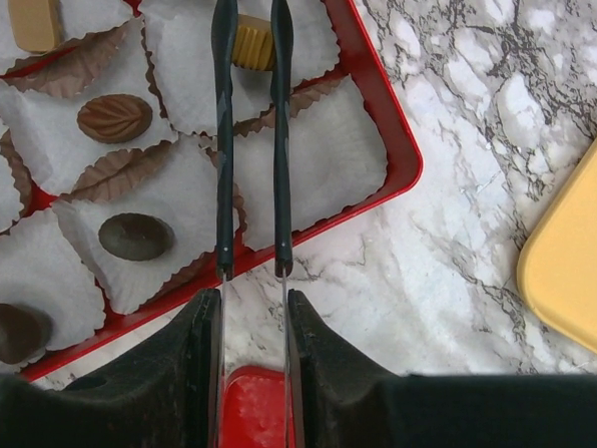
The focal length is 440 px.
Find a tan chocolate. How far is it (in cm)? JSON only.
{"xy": [35, 22], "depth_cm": 20.3}
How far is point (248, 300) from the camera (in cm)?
24.7
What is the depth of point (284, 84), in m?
0.17
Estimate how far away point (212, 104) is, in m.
0.22
